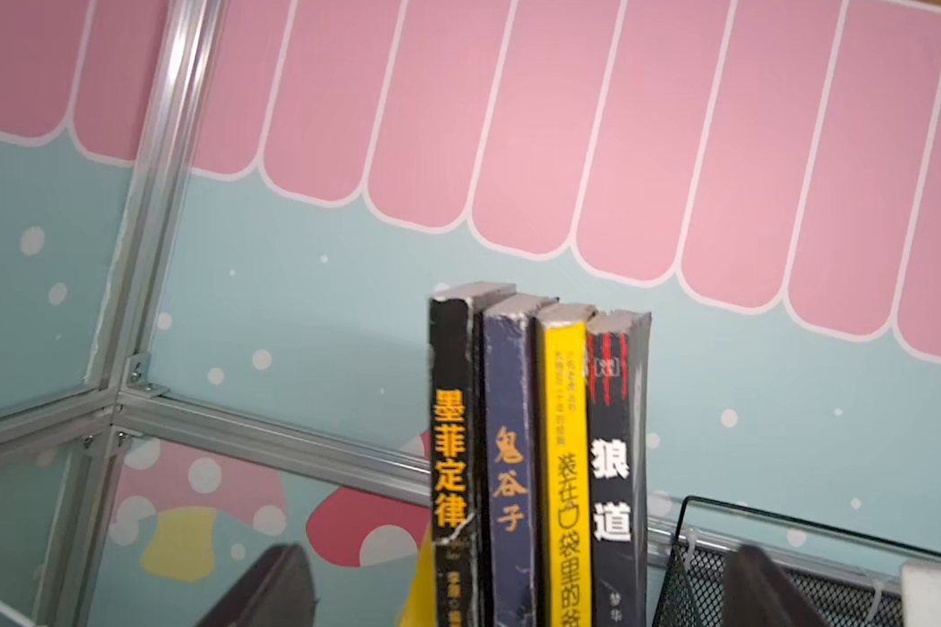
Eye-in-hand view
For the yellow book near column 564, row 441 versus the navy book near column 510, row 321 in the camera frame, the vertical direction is down.
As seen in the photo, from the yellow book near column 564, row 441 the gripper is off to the left.
